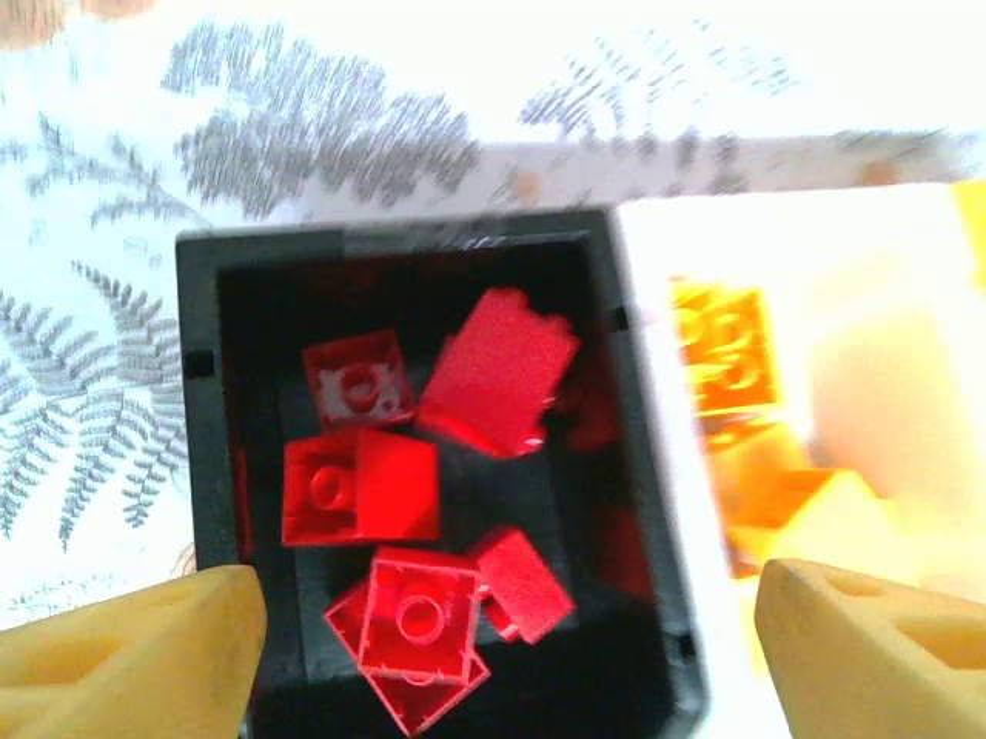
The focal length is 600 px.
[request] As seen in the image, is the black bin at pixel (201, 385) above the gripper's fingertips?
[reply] yes
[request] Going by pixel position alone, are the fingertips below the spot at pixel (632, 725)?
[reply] no
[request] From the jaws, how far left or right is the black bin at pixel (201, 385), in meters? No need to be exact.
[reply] 0.07 m to the left
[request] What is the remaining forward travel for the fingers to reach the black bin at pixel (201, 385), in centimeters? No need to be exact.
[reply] 6 cm
